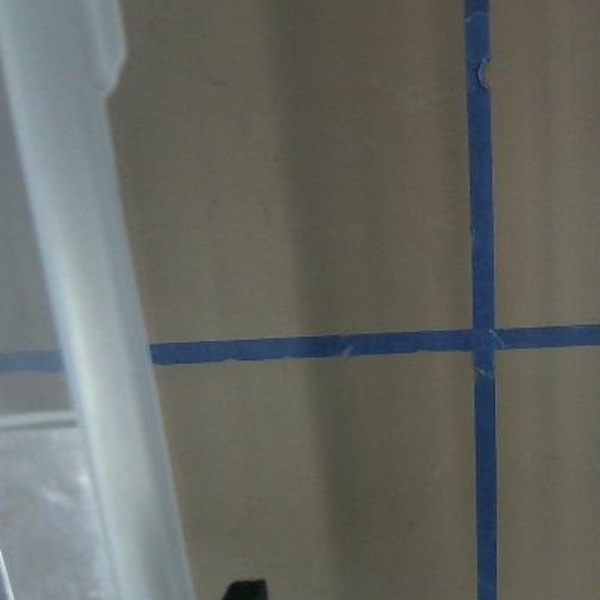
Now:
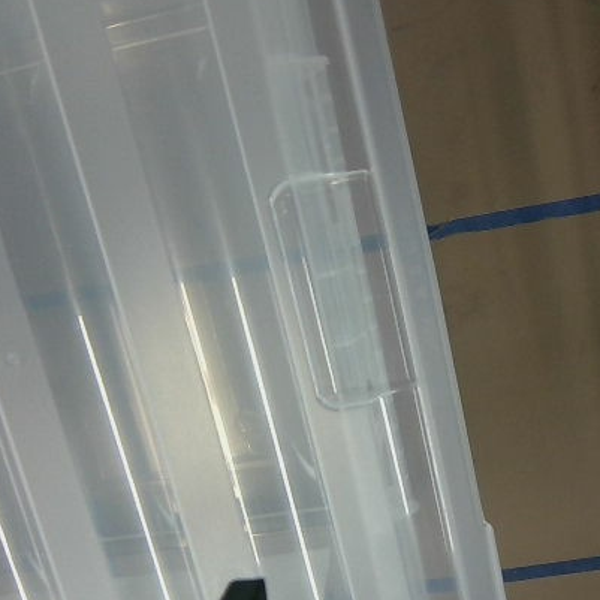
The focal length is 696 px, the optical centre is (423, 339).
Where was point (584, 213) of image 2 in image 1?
[201, 362]
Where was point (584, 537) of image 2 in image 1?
out of view
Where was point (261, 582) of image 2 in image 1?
on the gripper
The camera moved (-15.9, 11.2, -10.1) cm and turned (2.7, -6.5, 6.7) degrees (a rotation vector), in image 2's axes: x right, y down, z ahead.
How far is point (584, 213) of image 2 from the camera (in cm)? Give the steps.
Match in image 1: (201, 362)
Lens distortion: small
With the camera's turn undone = (201, 362) rotated by (-2.7, 6.5, -6.7) degrees = (290, 414)
Disparity in x = 290 - 584 = -294 px
Pixels from centre = 290 - 423 = -133 px
Depth = (focal length * move right - pixels from centre * move ahead) / disparity = (696 * (-15.9) - (-133) * (-10.1)) / (-294) = (-11066.4 - 1343.3) / (-294) = -12409.7 / (-294) = 42.2 cm
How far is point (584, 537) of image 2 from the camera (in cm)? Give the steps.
Match in image 1: out of view, so can't triangulate
Estimated depth ≈ 47.1 cm
